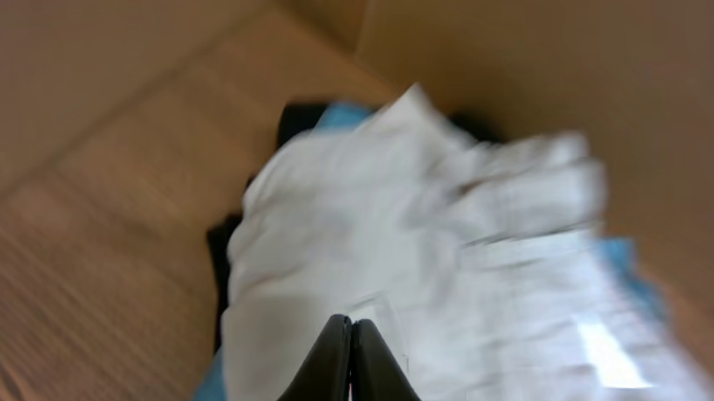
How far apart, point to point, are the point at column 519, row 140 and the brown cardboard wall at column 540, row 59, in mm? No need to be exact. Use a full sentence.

In the real scene, the point at column 519, row 140 and the brown cardboard wall at column 540, row 59 are separated by 81 millimetres, point to point.

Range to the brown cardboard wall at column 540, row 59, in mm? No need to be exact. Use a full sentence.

In camera coordinates, the brown cardboard wall at column 540, row 59 has a depth of 275 millimetres.

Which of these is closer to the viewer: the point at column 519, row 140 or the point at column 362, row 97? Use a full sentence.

The nearer to the camera, of the point at column 519, row 140 and the point at column 362, row 97, is the point at column 519, row 140.

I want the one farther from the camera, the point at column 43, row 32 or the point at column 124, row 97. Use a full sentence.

For the point at column 43, row 32 versus the point at column 124, row 97, the deeper object is the point at column 124, row 97.

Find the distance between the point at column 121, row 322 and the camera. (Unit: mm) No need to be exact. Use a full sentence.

The camera depth at the point at column 121, row 322 is 279 millimetres.

